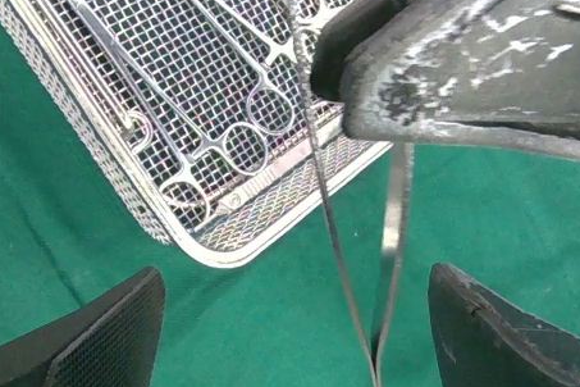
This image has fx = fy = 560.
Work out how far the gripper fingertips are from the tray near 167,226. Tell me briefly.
The gap from the gripper tips to the tray near 167,226 is around 9.4 cm.

